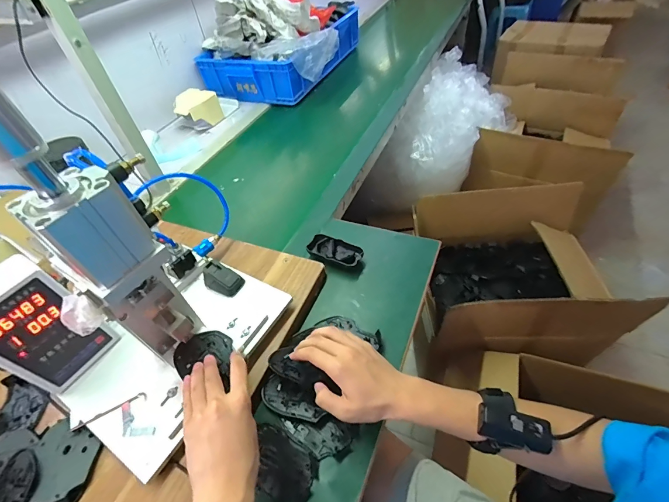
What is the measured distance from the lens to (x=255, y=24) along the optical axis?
3.541 feet

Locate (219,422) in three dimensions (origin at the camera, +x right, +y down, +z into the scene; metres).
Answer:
(-0.119, 0.176, 0.347)

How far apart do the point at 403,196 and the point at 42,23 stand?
1.087m

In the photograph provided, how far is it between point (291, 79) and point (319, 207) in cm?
55.9

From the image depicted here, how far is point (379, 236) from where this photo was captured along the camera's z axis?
0.693 m

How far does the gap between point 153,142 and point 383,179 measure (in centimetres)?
80.0

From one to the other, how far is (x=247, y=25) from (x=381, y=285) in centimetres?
97.9

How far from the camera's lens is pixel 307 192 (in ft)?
2.791

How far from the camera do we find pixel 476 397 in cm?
40.8

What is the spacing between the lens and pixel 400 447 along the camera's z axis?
0.597 meters

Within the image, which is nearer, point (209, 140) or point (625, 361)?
point (209, 140)

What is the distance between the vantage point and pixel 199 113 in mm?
1070

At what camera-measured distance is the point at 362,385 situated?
1.365ft

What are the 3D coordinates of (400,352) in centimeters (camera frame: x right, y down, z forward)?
(10.6, 16.3, 54.1)

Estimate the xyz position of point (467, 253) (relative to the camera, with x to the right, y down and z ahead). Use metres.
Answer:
(0.417, 0.008, 1.058)

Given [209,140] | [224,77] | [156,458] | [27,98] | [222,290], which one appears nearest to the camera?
[156,458]

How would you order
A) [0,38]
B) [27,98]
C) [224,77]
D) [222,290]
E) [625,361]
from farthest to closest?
[625,361] > [224,77] > [27,98] > [0,38] > [222,290]

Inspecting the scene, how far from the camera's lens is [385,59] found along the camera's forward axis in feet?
6.794

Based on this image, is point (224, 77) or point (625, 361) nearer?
point (224, 77)

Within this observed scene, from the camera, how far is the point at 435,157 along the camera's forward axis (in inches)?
46.78

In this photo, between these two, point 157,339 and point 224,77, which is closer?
point 157,339

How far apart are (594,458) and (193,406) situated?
43.6 cm

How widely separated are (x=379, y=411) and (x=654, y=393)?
845 millimetres
